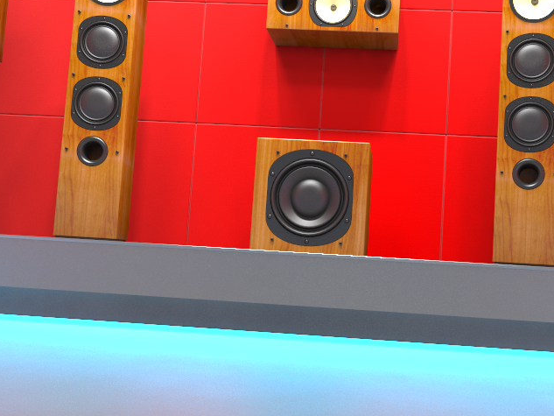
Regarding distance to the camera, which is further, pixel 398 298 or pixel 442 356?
pixel 398 298

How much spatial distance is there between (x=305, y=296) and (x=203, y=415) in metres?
1.11

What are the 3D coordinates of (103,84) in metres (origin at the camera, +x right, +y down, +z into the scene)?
(-0.58, -0.41, 2.63)

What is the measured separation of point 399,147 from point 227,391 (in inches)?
72.4

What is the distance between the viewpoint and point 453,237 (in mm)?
2961

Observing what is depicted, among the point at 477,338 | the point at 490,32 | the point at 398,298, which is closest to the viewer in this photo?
the point at 398,298

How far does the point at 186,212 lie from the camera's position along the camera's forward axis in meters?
3.12

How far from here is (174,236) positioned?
3.12 metres

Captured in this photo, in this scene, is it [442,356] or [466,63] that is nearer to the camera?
[442,356]

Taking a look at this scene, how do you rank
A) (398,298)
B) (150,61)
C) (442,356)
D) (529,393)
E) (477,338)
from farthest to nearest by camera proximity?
(150,61) > (477,338) > (398,298) > (442,356) > (529,393)

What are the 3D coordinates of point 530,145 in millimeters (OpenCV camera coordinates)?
(810, -198, 2425)

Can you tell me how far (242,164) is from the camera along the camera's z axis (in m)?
3.10

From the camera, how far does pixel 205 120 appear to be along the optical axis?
314cm

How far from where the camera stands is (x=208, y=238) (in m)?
3.10

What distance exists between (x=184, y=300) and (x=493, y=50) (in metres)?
1.54

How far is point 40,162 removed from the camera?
127 inches

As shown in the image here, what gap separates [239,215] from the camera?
3090 millimetres

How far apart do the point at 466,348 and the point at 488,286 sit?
0.23 metres

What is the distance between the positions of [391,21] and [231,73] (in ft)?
2.28

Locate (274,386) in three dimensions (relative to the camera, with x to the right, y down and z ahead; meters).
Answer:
(0.00, 0.33, 1.43)

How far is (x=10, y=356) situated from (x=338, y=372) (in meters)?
0.68

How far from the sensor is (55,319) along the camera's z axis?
2496 millimetres

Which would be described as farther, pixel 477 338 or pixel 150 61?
pixel 150 61
